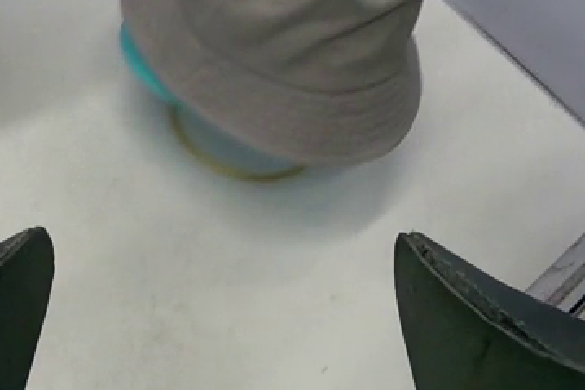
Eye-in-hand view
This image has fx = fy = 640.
Q1. By how much should the gripper move forward to bring its tips level with the grey hat? Reply in plain English.
A1. The grey hat: 23.4 cm.

Q2. By how much, and which way, is the grey hat off to the side of the gripper? Reply in plain English.
A2. My estimate is 1.5 cm to the right.

